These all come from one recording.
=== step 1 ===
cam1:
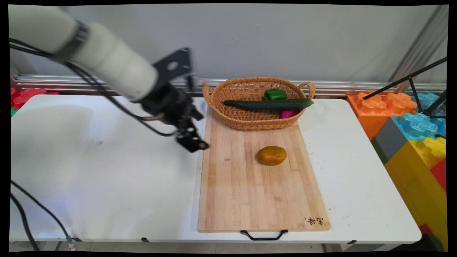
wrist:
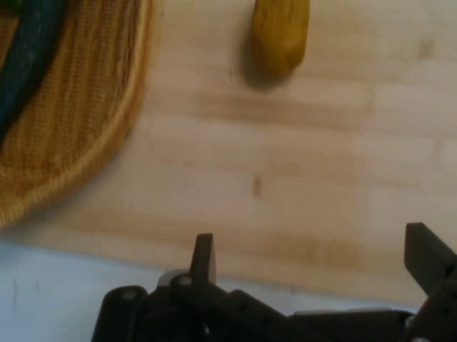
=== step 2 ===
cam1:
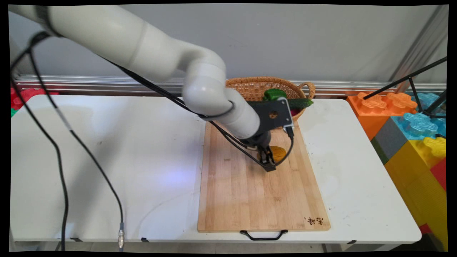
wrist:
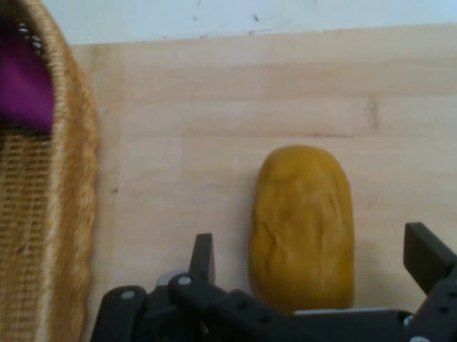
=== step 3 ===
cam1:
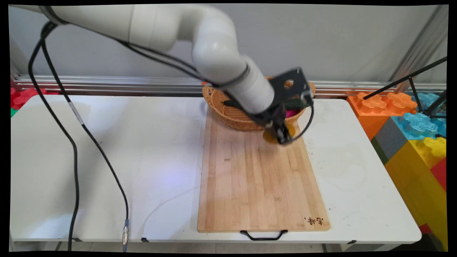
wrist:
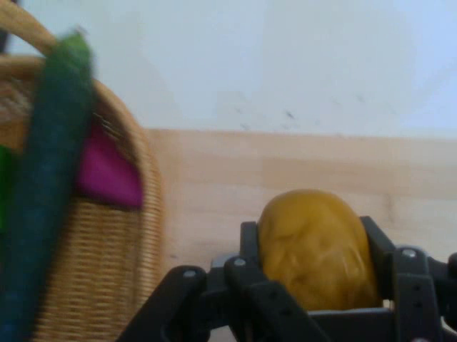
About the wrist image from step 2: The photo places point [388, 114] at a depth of 25.8 centimetres.
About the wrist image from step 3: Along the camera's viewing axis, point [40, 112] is 29.2 centimetres out.
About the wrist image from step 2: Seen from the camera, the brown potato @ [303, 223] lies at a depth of 19.8 centimetres.
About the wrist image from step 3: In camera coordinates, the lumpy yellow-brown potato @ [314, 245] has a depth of 15.0 centimetres.
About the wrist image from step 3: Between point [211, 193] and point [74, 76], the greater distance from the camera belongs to point [211, 193].
